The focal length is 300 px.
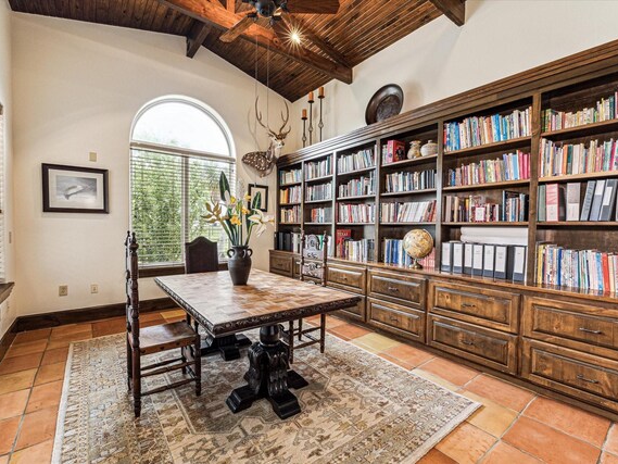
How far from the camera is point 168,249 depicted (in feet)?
13.0

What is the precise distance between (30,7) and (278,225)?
3.90 metres

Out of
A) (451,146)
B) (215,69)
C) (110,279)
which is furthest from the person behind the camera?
(215,69)

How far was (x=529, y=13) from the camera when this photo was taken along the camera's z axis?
2.53 meters

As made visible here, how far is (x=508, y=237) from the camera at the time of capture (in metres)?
2.66

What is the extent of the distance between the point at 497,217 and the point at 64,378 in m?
3.64

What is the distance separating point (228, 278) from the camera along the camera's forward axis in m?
2.50

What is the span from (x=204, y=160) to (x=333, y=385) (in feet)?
11.3

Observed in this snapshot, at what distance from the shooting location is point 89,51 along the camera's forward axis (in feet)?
10.9

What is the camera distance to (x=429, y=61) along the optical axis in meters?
3.21

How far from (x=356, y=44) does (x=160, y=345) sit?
3869mm

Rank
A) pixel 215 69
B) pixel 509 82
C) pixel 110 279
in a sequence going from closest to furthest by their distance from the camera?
pixel 509 82, pixel 110 279, pixel 215 69

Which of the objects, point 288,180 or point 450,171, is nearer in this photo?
point 450,171

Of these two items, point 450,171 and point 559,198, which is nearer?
point 559,198

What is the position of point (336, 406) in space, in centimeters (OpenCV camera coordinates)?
(17, 111, 189)

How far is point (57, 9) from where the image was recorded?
120 inches

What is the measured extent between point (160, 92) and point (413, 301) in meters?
3.98

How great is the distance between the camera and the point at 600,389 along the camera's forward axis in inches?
74.8

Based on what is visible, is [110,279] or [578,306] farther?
[110,279]

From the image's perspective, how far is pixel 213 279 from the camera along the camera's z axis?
2.45 metres

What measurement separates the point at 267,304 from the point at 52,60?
373 cm

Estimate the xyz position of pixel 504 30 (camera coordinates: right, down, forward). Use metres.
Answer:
(1.70, -1.76, 2.68)

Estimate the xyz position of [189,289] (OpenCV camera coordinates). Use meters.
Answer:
(-0.87, 0.41, 2.08)
